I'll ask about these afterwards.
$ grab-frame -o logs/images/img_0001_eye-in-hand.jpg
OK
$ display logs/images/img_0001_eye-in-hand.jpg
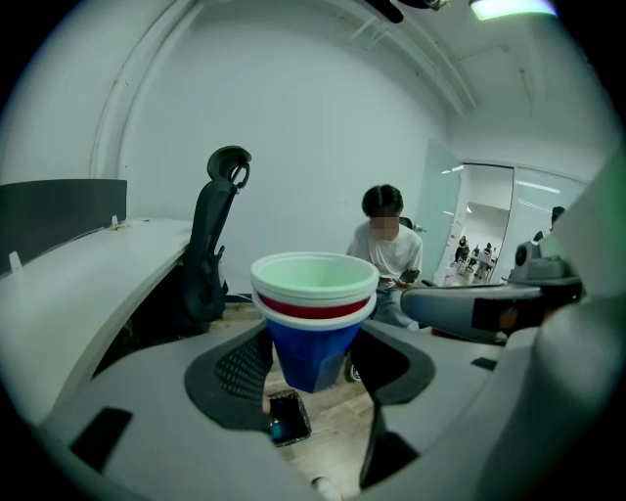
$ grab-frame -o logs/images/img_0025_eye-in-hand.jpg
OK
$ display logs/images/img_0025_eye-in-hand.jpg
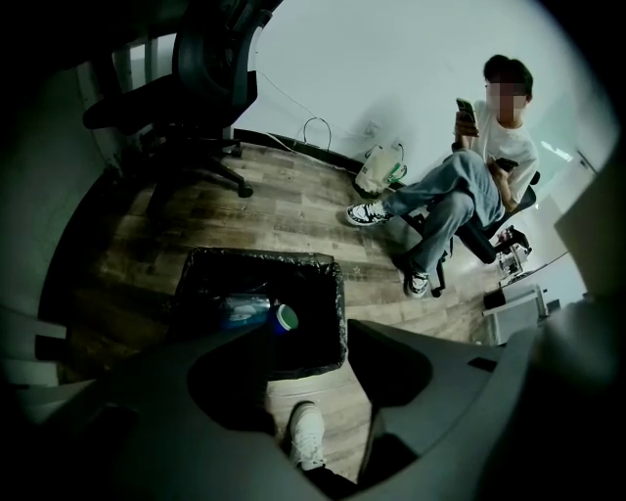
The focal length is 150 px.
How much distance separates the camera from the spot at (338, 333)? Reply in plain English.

The z-distance from the camera to the spot at (338, 333) is 0.223 metres.

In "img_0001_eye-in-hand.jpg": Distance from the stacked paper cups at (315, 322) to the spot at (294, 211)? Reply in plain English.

The distance from the spot at (294, 211) to the stacked paper cups at (315, 322) is 1.214 metres.

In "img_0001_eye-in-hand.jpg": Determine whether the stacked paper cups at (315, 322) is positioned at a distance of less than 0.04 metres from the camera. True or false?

False

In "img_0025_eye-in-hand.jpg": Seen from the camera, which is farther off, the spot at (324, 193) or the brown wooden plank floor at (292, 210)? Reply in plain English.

Between the spot at (324, 193) and the brown wooden plank floor at (292, 210), the one lying at greater depth is the spot at (324, 193).

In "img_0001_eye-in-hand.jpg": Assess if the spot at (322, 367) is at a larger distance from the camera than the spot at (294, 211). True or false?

False

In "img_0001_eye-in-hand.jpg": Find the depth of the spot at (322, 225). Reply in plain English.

By my estimate, the spot at (322, 225) is 1.345 metres from the camera.

